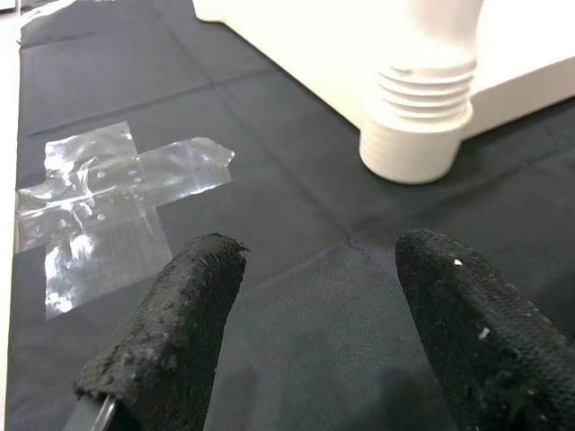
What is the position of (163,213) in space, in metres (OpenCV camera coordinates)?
(-0.070, -0.004, 0.200)

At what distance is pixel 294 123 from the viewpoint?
25.5cm

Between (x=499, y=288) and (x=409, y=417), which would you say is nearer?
(x=499, y=288)

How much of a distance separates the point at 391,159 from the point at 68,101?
0.847ft

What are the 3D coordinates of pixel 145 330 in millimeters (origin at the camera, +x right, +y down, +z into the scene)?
(-24, 18, 60)

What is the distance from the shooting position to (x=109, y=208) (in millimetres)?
204

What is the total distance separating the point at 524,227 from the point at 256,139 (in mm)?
163

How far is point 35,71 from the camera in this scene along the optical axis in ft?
1.107

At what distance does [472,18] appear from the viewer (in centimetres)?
15.1

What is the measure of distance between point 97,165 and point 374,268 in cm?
18.1

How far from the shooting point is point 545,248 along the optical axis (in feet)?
0.578

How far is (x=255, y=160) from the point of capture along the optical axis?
0.229 meters

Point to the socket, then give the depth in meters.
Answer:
[418,125], 0.182 meters

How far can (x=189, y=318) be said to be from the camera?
65 millimetres

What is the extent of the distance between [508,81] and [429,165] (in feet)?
0.234

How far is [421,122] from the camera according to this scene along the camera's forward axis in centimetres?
18.1

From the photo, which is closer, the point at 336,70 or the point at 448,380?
the point at 448,380

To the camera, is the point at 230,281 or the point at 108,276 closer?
the point at 230,281
